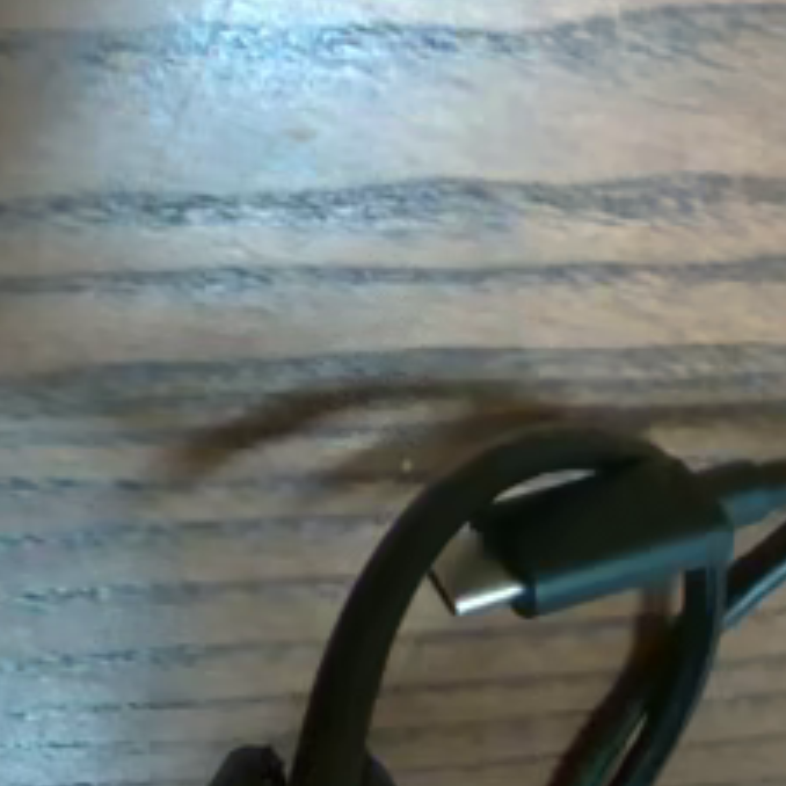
Would the thicker connector seen at (606, 533) make it through a 3 centimeters-wide passage? Format: JSON
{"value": true}

What is the length of the thicker connector seen at (606, 533) at its widest or tallest, whichever is longer? Use cm. Format: JSON
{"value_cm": 3.0}

Compute the depth of the thicker connector seen at (606, 533) in camera coordinates. Use cm. Format: JSON
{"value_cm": 10.8}

